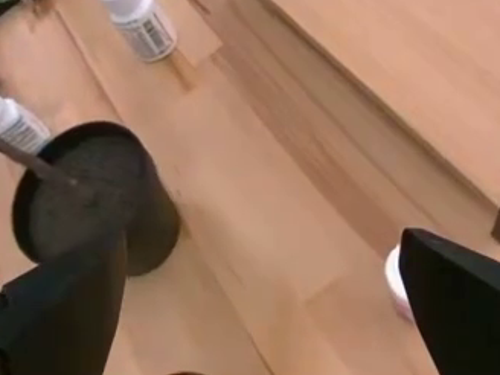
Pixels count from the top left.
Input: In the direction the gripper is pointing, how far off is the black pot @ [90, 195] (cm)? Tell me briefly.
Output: 25.5cm forward.
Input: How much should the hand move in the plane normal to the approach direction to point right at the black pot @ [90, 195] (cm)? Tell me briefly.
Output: It's 11.4cm left and 10.5cm down in the gripper's frame.
